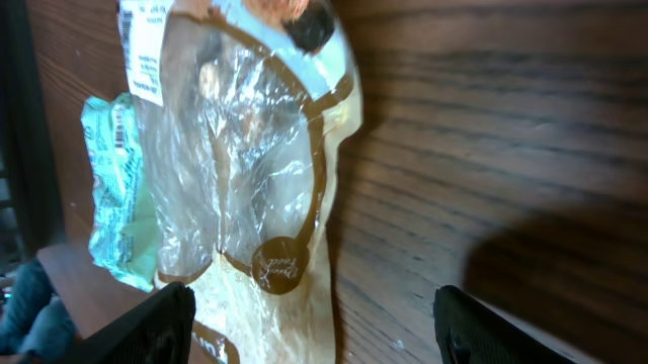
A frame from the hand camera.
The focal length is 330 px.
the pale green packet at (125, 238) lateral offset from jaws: Left: 11.8 cm.
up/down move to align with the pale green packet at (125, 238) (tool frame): Down: 4.1 cm.
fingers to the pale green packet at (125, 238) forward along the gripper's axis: 9.1 cm.
